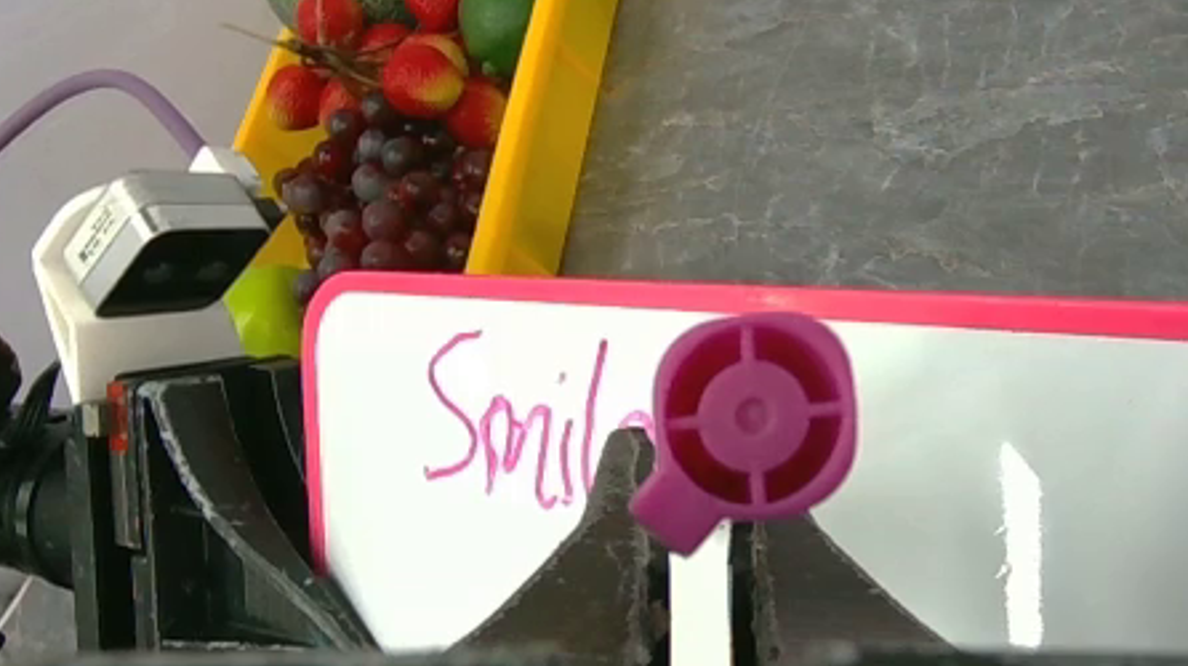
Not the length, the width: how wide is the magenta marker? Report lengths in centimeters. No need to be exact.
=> Approximately 2 centimetres.
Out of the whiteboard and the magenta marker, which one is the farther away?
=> Probably the whiteboard.
